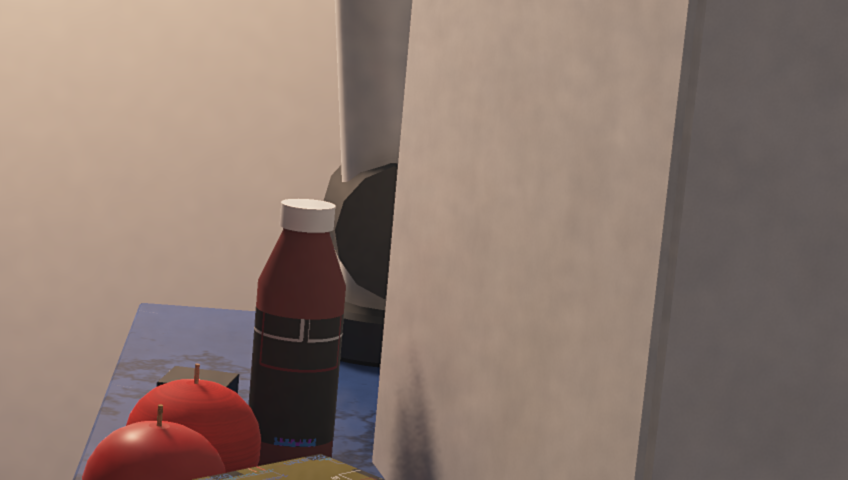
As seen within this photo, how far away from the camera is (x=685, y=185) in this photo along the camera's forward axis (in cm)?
73.4

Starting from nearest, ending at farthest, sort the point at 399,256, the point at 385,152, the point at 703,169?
the point at 703,169 < the point at 399,256 < the point at 385,152

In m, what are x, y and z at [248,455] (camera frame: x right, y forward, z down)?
(-0.089, 1.029, 0.110)

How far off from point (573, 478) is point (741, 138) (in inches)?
6.76

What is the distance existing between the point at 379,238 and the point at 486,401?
41.5 cm

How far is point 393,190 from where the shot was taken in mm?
1345

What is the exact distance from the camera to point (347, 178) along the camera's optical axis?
1.38 m

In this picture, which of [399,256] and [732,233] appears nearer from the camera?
[732,233]

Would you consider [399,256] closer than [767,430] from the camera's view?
No

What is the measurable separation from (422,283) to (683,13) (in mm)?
359

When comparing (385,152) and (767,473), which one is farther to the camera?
(385,152)

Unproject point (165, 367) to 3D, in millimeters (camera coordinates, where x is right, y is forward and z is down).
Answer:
(-168, 1314, 83)

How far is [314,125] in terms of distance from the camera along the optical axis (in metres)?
3.29

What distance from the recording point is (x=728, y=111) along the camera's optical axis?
73.2 centimetres

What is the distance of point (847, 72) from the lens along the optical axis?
29.18 inches

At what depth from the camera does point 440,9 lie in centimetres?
104.8

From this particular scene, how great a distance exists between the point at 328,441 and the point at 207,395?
123 mm

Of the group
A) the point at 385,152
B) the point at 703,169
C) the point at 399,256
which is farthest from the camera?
the point at 385,152

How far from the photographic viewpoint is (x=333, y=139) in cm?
329.4

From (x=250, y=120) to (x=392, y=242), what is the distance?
7.148 feet

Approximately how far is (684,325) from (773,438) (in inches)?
2.35

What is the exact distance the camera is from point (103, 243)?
130.23 inches

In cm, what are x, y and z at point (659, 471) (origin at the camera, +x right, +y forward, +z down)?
(8.8, 75.6, 8.7)
